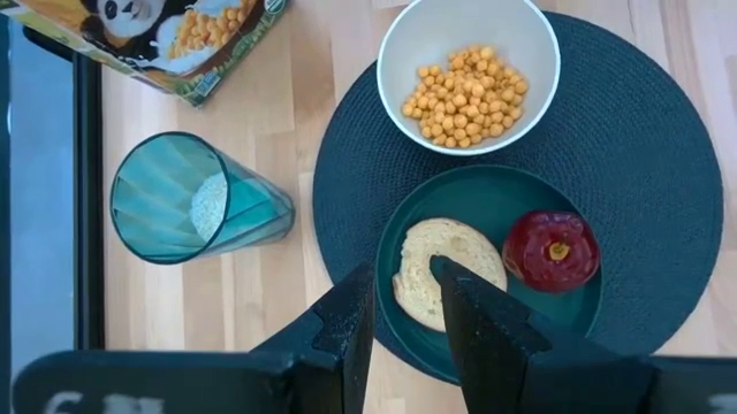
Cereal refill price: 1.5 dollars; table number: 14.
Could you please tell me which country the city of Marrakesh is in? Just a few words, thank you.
Morocco
I'd like the distance from the camera to the surface at 15,237. Use millimetres. No need to be exact.
437 millimetres.
The bagel @ 418,255: less than 160 millimetres from camera?
No.
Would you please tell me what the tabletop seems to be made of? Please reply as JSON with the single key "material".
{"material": "wood"}
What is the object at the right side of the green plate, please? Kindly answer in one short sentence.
It is a shiny red apple.
Along the viewing direction, how far away is the surface at 630,248? Use millimetres. No need to be exact.
342 millimetres.
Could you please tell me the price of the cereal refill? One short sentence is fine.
The cereal refill costs 1.5 dollars.
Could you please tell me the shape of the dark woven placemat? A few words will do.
Round, like a circle
